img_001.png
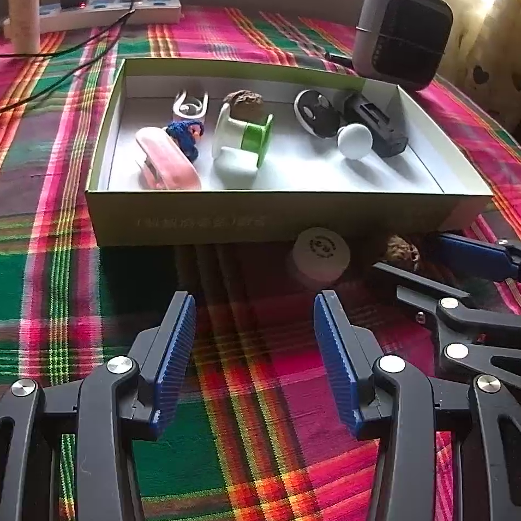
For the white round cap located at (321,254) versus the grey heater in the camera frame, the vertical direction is down.
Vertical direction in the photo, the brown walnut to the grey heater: up.
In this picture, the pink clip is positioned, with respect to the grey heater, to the left.
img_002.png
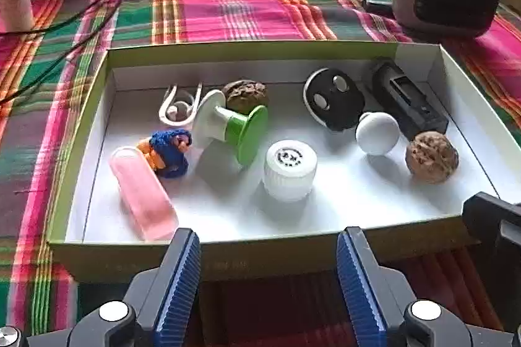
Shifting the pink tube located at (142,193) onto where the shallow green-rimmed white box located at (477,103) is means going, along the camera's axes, 19.2 cm to the right, 4.8 cm up and 5.9 cm forward.
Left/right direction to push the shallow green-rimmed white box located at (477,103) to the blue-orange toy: left.
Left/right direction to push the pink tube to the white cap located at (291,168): right.
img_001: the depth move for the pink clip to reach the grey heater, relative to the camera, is farther
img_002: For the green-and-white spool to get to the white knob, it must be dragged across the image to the right.
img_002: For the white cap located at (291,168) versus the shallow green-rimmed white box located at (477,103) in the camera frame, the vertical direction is down.
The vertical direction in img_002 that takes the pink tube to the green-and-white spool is up.
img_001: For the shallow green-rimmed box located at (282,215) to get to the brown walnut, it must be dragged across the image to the right.
